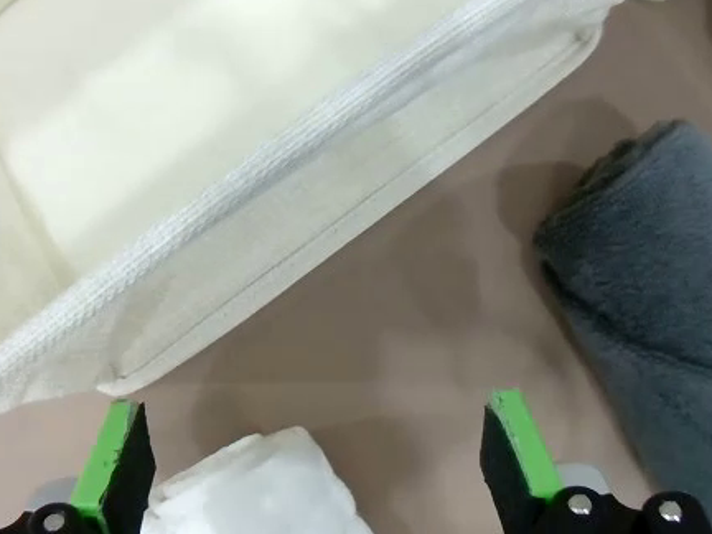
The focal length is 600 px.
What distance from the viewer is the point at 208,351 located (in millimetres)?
252

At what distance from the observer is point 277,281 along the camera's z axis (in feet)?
0.792

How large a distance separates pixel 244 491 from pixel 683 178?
0.170m

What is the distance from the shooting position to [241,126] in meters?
0.251

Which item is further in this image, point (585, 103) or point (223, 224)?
point (585, 103)

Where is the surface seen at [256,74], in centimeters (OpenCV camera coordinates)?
(-4.4, -8.5, 25.3)

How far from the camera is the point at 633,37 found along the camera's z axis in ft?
0.823

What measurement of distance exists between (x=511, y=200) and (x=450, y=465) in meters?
0.115

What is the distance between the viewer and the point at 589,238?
0.630ft

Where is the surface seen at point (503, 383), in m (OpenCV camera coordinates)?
(0.062, 0.049, 0.244)

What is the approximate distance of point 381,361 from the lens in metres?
0.248

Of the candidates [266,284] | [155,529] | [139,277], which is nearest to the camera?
[139,277]

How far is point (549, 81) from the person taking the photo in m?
0.247

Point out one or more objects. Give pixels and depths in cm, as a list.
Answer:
- white towel (259, 519): 17.3 cm

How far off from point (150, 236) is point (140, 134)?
0.153 meters

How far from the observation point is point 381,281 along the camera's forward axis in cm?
25.0

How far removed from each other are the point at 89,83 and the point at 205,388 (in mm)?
154

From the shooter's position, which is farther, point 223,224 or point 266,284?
point 266,284
